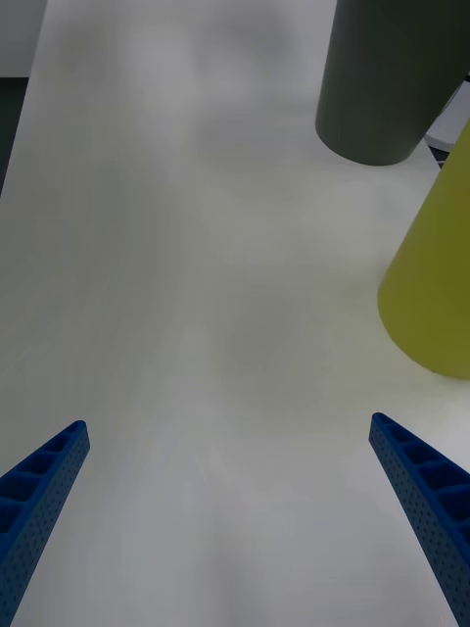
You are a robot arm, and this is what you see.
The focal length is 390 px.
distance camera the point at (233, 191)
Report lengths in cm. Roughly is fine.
Approximately 51cm.
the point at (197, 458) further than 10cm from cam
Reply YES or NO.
YES
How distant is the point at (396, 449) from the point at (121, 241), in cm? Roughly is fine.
Looks like 37cm.
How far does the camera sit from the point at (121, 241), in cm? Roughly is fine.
Estimated at 44cm.
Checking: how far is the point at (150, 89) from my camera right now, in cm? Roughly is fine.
Roughly 60cm.
